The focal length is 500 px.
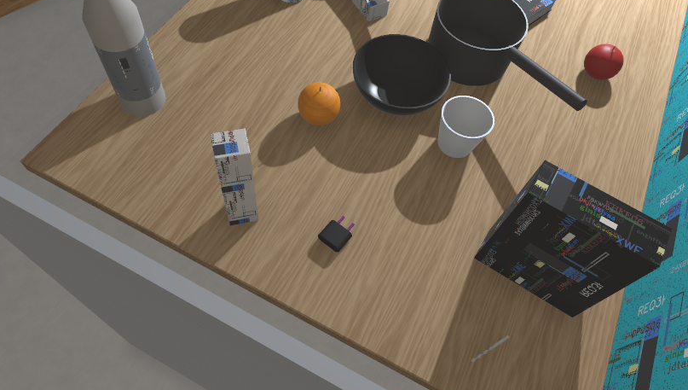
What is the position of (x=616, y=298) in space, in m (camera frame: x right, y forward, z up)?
(0.418, 0.774, -0.158)

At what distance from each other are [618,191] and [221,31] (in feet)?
2.582

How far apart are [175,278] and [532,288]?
51.7 cm

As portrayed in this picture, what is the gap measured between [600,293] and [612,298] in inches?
4.99

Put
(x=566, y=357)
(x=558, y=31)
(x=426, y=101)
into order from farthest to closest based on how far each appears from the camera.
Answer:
(x=558, y=31)
(x=426, y=101)
(x=566, y=357)

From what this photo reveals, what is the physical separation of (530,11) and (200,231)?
79.6cm

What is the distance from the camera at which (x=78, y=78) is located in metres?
2.004

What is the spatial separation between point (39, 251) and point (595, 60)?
40.50 inches

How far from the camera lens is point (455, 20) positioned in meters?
1.026

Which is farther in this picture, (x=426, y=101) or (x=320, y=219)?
(x=426, y=101)

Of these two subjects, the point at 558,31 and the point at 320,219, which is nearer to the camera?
the point at 320,219

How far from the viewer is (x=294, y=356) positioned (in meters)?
0.494

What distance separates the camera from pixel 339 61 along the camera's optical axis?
0.965 meters

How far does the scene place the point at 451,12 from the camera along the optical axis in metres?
1.003

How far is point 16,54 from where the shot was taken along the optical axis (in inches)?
80.21

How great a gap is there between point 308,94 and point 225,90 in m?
0.170

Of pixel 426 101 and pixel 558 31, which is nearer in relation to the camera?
pixel 426 101

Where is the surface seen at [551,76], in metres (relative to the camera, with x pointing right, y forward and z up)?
(0.345, 0.838, 0.197)

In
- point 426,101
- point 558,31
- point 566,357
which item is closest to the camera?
point 566,357

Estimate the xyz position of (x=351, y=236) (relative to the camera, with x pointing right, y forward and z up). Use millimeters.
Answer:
(12, 775, -64)

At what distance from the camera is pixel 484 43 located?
101.8 cm

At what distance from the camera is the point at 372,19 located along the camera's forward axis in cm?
102.5

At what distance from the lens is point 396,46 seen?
0.939 meters
